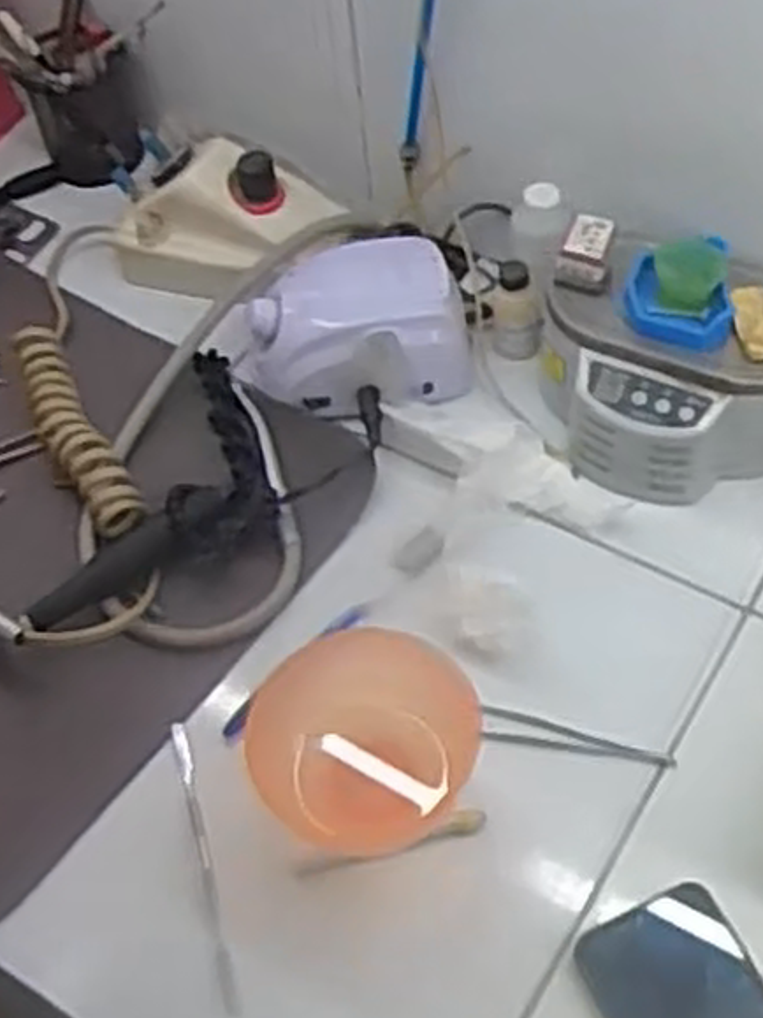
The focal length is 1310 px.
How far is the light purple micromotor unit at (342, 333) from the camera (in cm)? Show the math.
Edges: (247, 323), (466, 323)
Physical size ~ 15.3 cm
Size in the image = 466 - 247 = 219 px
Distance from the camera = focal length * physical size / size in the image = 1310 * 15.3 / 219 = 91.5 cm
